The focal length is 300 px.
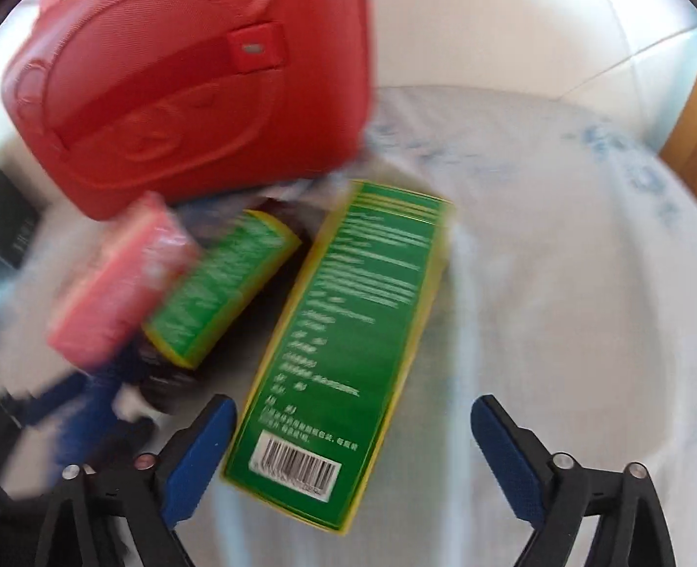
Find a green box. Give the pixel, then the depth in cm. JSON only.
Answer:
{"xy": [346, 349], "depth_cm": 10.9}

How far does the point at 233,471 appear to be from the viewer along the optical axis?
0.09 metres

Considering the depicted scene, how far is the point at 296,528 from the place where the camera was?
11.5cm

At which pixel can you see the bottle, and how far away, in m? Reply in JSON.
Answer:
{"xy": [218, 280], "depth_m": 0.136}

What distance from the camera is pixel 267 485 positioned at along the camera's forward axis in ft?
0.29

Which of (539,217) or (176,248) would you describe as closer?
(176,248)

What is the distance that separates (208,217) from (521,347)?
24.4 cm

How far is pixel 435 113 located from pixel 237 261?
0.855ft

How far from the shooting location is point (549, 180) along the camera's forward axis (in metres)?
0.22

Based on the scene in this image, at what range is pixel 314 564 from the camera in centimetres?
10.3

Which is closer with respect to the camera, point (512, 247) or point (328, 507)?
point (328, 507)

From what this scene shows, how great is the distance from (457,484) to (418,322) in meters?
0.09

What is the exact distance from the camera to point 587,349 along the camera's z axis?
142mm

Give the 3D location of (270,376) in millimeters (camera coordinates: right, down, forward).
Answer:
(-29, 35, 106)

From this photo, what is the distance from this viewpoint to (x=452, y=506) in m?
0.11

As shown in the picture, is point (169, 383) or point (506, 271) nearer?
point (169, 383)

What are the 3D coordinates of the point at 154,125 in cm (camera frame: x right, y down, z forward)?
(-12.4, -10.4, 14.4)

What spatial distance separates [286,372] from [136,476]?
6.6cm

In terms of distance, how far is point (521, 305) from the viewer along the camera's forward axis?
0.533ft
